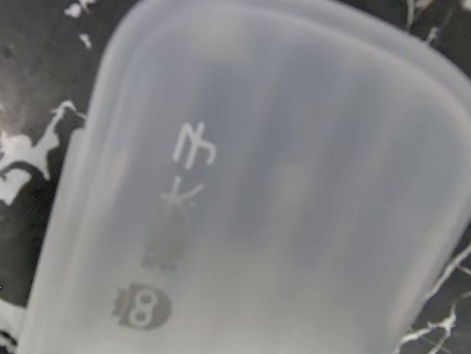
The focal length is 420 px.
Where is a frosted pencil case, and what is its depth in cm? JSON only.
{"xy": [262, 145], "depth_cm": 8.6}
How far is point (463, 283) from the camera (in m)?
0.104
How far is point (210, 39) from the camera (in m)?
0.080
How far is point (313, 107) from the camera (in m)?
0.085
